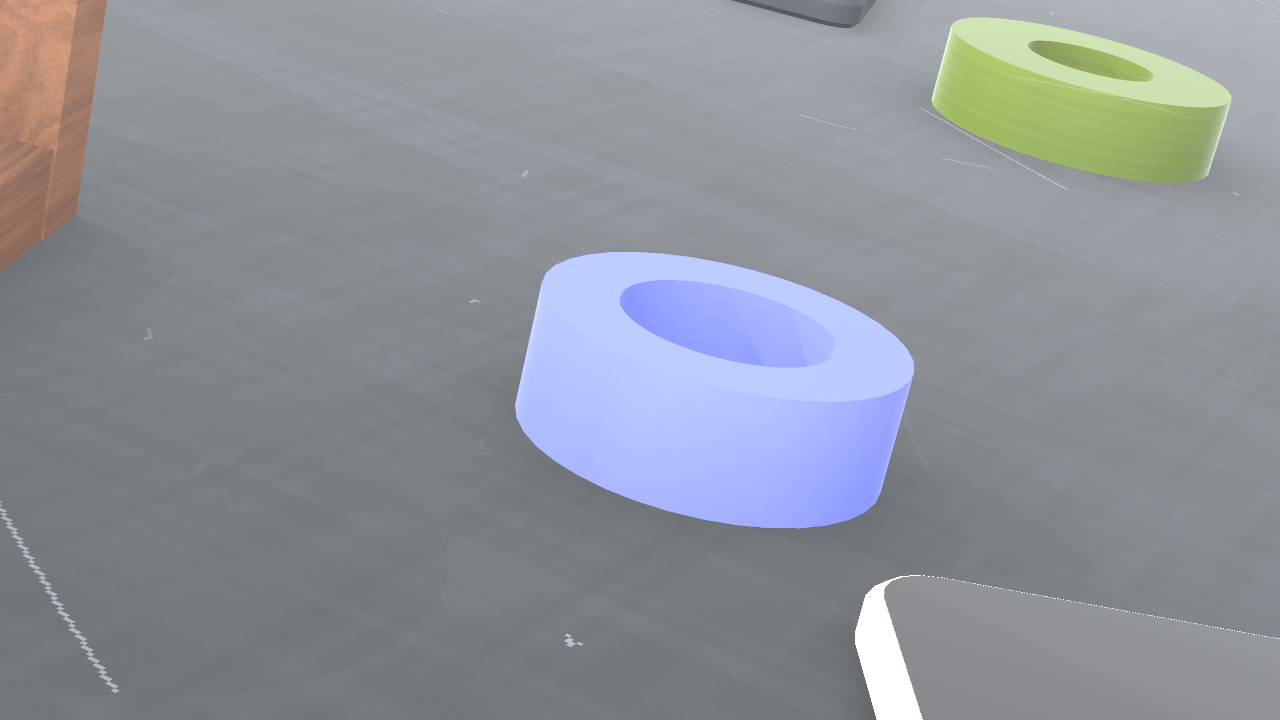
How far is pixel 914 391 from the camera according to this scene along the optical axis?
0.389 metres

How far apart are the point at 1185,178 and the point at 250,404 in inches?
12.19

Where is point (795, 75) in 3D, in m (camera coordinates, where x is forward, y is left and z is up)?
(0.586, -0.038, 0.070)

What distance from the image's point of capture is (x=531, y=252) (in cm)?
41.3

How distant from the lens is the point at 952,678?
0.902 feet

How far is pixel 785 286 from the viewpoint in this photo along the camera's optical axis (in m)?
0.363

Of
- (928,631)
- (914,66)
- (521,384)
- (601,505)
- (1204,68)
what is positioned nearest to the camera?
(928,631)

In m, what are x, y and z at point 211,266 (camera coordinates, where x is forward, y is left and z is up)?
(0.371, 0.067, 0.015)

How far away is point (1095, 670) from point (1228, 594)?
0.198 ft

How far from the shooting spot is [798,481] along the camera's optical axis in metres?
0.323

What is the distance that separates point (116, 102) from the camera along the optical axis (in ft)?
1.447

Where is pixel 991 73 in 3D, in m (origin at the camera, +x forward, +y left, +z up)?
(0.564, -0.083, 0.068)

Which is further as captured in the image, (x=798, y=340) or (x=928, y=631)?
(x=798, y=340)

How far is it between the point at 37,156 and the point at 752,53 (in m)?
0.273

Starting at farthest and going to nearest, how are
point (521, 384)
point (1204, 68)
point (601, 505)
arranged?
point (1204, 68) → point (521, 384) → point (601, 505)

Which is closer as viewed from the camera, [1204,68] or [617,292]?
[617,292]

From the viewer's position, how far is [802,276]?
43.4 cm

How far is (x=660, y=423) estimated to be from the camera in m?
0.319

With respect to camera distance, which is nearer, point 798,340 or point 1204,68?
point 798,340

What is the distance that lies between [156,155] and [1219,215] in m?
0.254

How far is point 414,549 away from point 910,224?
212 millimetres

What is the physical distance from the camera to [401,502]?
1.005 feet

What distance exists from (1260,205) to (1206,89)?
36 millimetres
